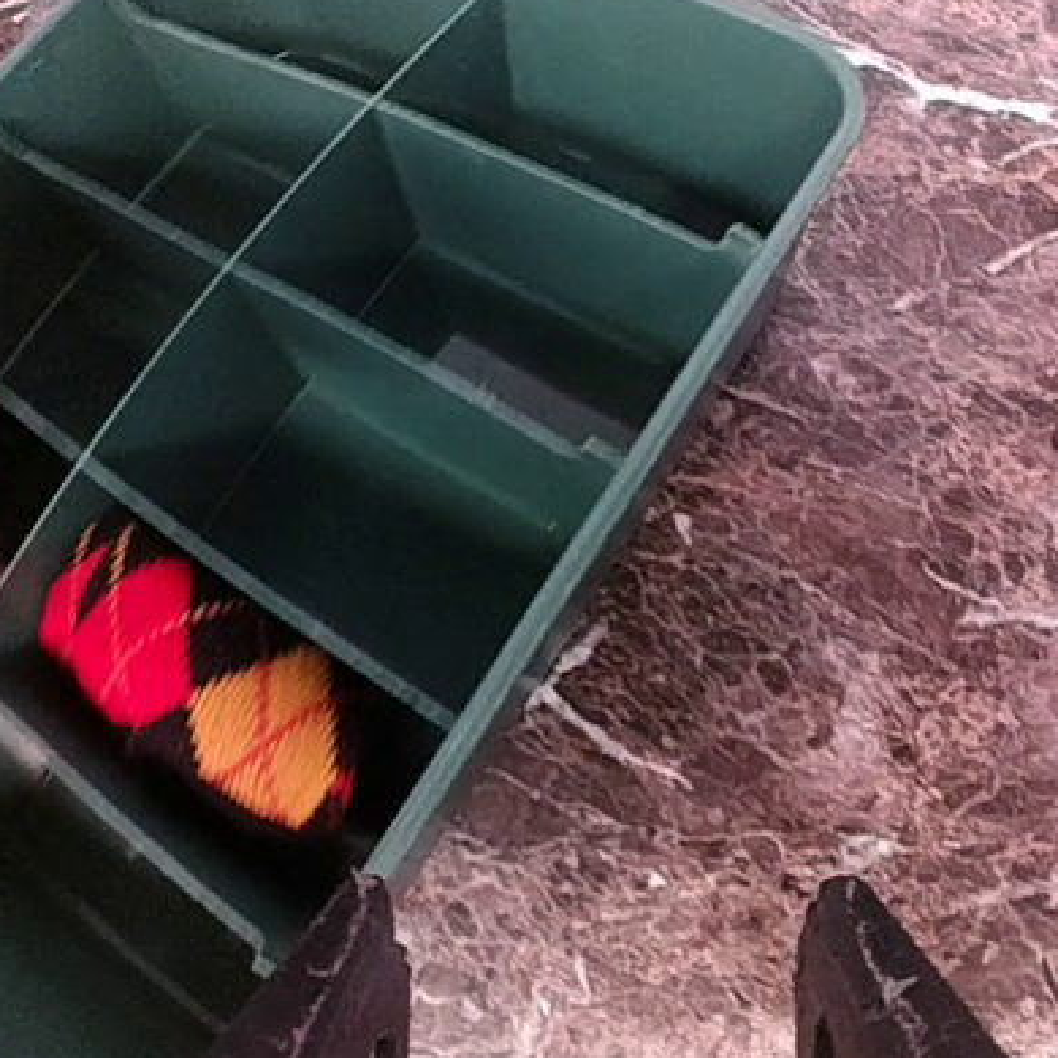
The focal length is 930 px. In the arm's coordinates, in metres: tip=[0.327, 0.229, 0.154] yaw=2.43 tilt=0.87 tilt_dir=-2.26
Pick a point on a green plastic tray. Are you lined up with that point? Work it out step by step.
Green plastic tray: pixel (356, 245)
Going straight down, the gripper lands at: (616, 932)
Gap right in the image ≈ -0.071 m
Gap up in the image ≈ 0.179 m
Image right, in the arm's axes = (cos(yaw), sin(yaw)) = (cos(2.43), sin(2.43)) = (-0.757, 0.653)
Image up, in the arm's axes = (-sin(yaw), cos(yaw)) = (-0.653, -0.757)
Move = gap right × image right + gap up × image up = -0.071 × (-0.757, 0.653) + 0.179 × (-0.653, -0.757) = (-0.063, -0.182) m
Target = tip + move = (0.327, 0.229) + (-0.063, -0.182) = (0.264, 0.047) m
Distance to move = √((-0.063)² + (-0.182)²) = 0.193 m
Lined up (within 0.02 m)? 0.193 ≥ 0.02, so no
